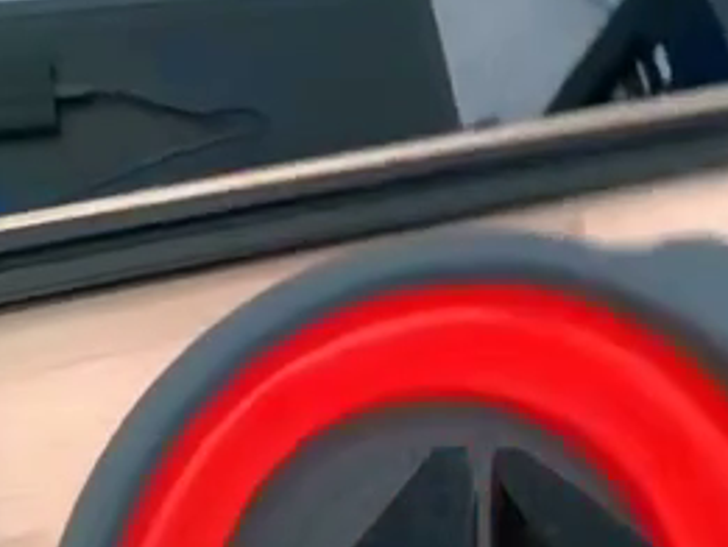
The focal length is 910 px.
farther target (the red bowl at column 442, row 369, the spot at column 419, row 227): The spot at column 419, row 227.
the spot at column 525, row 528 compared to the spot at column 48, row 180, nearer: The spot at column 525, row 528.
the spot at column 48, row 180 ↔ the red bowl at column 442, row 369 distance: 51.2 cm.
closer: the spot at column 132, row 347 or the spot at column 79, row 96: The spot at column 132, row 347.
